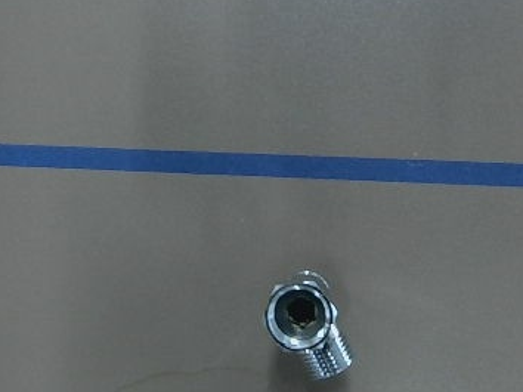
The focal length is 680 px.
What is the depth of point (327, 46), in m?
0.301
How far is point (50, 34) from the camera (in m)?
0.311
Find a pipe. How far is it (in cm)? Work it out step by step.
Position in the image: (310, 333)
Endpoints: (276, 342), (337, 316)
Size in pixels = sqrt((337 - 276)^2 + (342 - 316)^2) = 66 px
Physical size ≈ 2.4 cm
Distance from the camera = focal length * physical size / size in pixels = 680 * 2.4 / 66 = 24.7 cm
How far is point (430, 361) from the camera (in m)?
0.295
